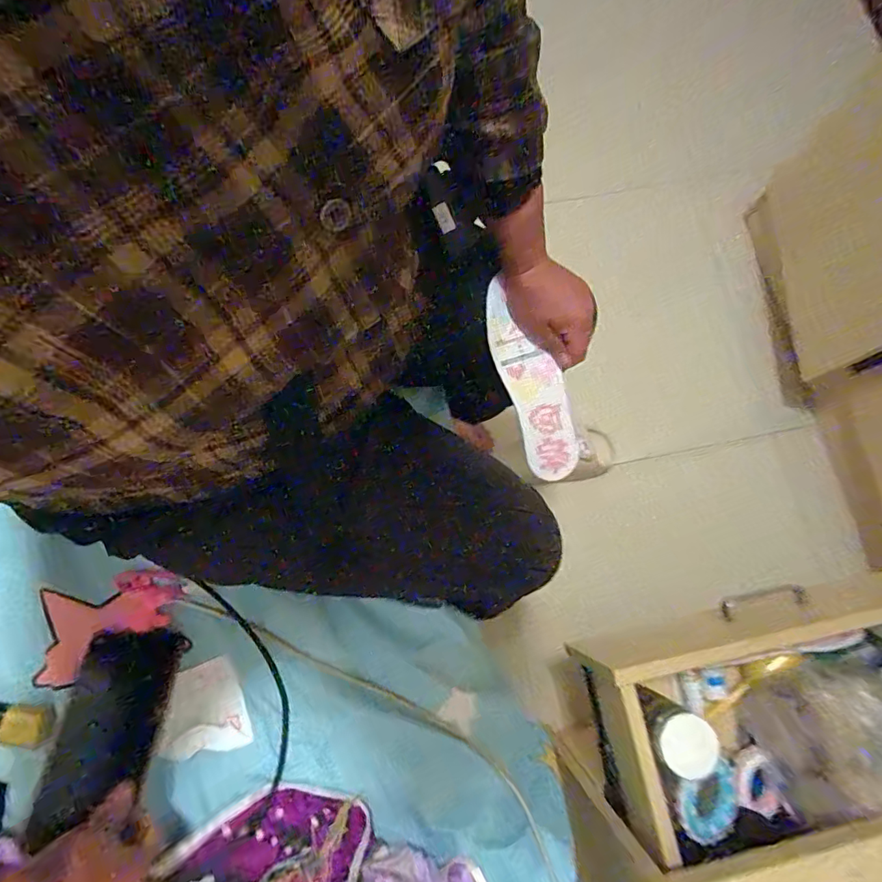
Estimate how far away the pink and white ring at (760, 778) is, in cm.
57.2
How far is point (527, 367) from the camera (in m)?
0.50
